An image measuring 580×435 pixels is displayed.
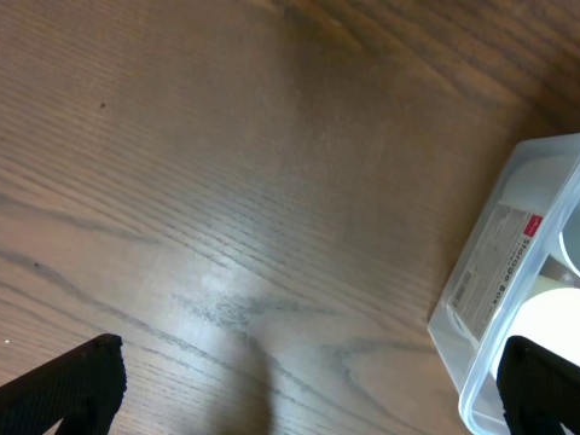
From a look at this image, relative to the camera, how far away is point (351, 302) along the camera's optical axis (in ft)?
0.986

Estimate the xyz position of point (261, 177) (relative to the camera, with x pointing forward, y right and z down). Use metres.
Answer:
(0.283, -0.020, -0.029)

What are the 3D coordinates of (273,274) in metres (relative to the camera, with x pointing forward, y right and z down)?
(0.297, -0.012, 0.043)

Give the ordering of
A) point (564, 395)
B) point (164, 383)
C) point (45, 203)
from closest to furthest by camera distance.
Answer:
1. point (564, 395)
2. point (45, 203)
3. point (164, 383)

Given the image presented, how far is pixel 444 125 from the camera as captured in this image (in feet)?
0.896

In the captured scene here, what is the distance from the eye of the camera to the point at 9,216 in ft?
0.956

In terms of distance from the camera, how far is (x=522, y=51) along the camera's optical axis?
262mm

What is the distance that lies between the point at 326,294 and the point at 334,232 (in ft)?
0.160

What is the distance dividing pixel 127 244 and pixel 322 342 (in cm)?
16.5

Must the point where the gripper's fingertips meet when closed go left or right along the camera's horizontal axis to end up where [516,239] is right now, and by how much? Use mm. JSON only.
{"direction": "right", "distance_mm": 125}

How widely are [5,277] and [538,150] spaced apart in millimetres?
388

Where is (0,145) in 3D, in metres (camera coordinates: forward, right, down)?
(0.281, -0.203, -0.050)

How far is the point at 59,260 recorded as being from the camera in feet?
0.976

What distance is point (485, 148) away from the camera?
10.85 inches

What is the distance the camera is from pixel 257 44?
10.43 inches

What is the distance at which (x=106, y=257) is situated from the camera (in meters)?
0.296

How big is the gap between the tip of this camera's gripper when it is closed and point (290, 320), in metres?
0.214

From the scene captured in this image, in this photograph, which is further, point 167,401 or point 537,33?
point 167,401

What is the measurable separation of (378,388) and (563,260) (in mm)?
179

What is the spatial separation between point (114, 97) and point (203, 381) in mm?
224

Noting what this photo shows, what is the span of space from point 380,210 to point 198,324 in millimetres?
163

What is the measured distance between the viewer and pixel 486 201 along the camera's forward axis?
28.3 cm

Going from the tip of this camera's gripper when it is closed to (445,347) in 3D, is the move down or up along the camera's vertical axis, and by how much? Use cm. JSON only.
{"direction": "down", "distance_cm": 5.2}

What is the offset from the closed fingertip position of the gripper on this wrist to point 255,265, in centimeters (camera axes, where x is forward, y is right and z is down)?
(20.1, -2.9, 0.2)

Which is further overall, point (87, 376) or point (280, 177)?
point (280, 177)

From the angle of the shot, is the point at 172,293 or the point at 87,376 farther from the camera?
the point at 172,293

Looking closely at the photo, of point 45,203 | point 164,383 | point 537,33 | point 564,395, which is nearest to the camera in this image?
point 564,395
